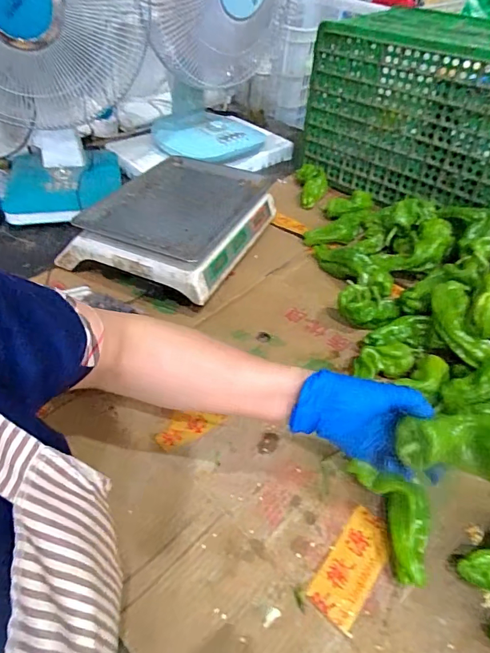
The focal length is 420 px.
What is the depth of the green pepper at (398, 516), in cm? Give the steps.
Edges: (365, 464), (419, 587)
Physical size ≈ 14.5 cm
Apparent size = √((419 − 365)² + (587 − 464)²) = 134 px
Distance = focal length × physical size ÷ apparent size = 420 × 14.5 ÷ 134 = 45.4 cm
